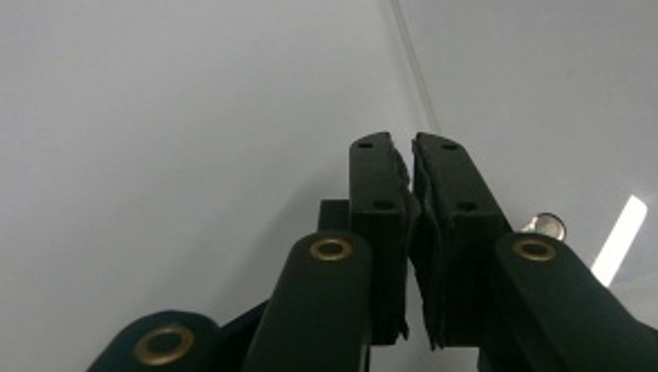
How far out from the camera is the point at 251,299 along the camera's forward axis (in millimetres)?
167

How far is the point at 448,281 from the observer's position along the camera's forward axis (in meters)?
0.083

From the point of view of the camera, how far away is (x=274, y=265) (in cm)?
17.2

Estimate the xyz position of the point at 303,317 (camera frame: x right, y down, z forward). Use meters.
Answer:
(-0.003, 0.017, 0.064)

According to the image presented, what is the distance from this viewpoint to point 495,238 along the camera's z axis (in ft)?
0.270

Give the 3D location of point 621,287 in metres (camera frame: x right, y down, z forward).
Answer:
(0.114, 0.040, 0.179)

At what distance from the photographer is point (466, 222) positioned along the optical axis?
0.081 metres

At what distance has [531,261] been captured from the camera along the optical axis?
0.073 meters

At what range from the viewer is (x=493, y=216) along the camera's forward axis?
0.082 meters

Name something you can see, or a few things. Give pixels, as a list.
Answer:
- corner screw (544,225)

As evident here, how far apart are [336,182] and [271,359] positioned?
5.06 inches

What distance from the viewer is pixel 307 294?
6.8 centimetres
